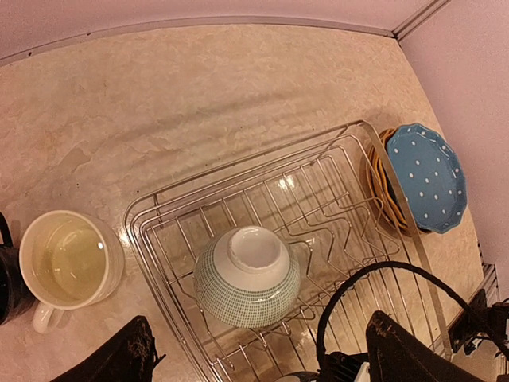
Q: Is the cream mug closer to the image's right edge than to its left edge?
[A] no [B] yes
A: [A] no
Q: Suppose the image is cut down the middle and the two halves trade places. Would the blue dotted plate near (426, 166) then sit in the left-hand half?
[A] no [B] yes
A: [B] yes
